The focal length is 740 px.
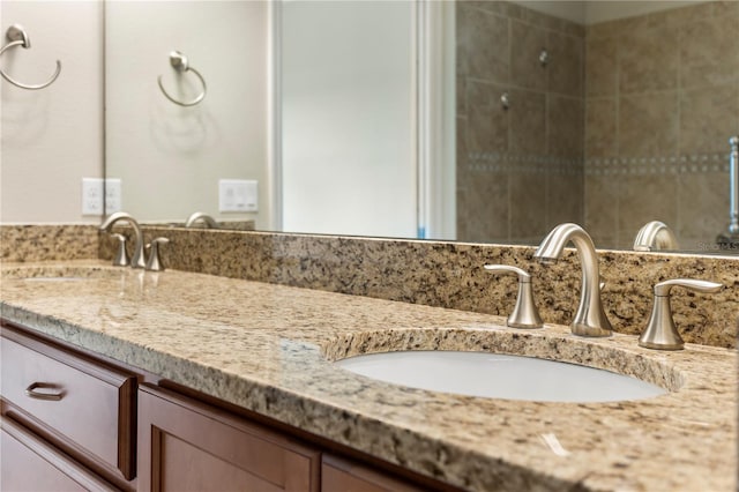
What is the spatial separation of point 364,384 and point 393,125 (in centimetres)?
79

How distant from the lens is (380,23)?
4.89 feet

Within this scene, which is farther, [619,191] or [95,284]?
[95,284]

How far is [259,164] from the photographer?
6.29 feet

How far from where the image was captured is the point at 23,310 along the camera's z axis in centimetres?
127

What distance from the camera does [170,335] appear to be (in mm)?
1021

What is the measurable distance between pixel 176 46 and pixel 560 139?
150 centimetres

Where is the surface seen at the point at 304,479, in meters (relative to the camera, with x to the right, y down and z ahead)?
(-0.06, 0.23, 0.72)

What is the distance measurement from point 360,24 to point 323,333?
2.51 feet

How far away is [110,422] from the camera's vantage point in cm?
104

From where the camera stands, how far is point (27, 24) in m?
2.15

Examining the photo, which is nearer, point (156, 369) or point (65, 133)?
point (156, 369)

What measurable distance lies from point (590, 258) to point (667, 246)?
113 millimetres

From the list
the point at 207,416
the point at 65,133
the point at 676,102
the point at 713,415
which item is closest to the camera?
the point at 713,415

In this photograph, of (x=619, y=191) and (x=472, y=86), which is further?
(x=472, y=86)

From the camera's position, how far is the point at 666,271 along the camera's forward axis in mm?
1004

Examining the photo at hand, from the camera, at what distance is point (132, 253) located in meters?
2.19

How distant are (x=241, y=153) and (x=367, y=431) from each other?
1499 mm

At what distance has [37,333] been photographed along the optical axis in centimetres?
132

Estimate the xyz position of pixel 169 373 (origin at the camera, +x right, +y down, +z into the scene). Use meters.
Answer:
(-0.24, 0.16, 0.90)

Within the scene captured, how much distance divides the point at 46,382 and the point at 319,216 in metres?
0.64

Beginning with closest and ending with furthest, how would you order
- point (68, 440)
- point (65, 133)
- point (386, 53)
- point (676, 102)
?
1. point (676, 102)
2. point (68, 440)
3. point (386, 53)
4. point (65, 133)

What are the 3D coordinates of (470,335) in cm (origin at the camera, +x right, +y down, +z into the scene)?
(15, 13, 108)
